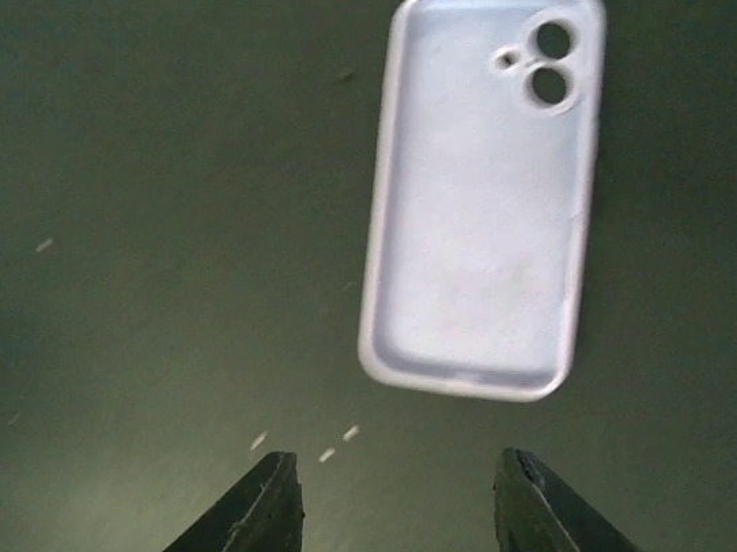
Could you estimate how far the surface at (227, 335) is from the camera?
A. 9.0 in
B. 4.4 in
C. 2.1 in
A
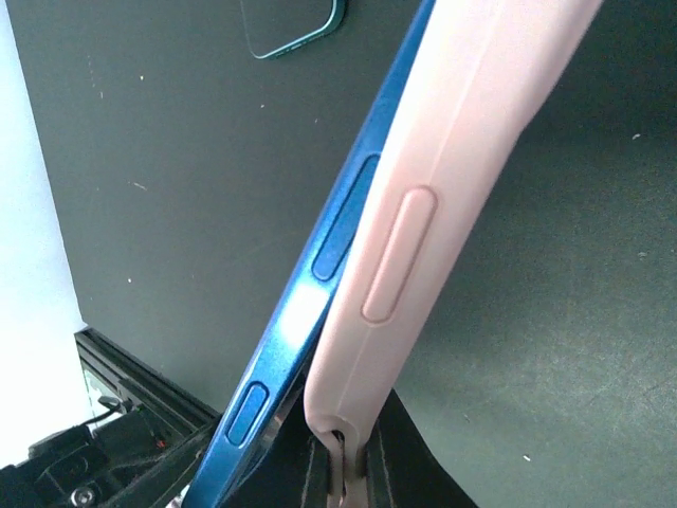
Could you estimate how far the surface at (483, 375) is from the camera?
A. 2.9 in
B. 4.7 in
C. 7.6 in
C
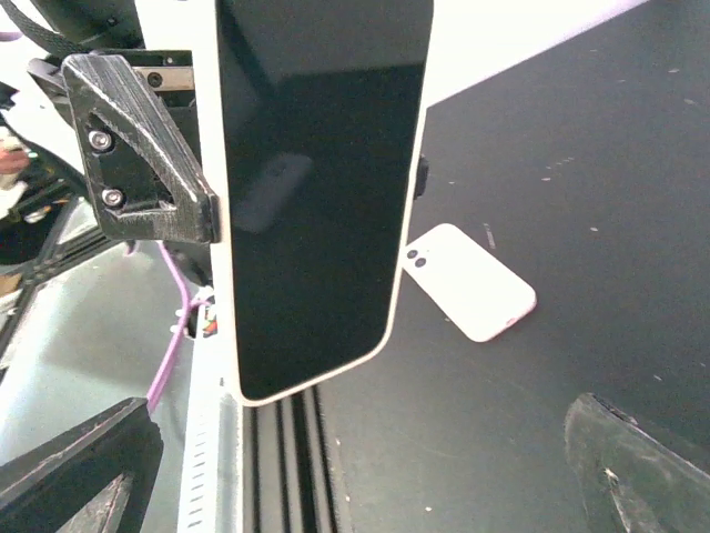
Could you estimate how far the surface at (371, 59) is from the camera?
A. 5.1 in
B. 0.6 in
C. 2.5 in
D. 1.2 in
A
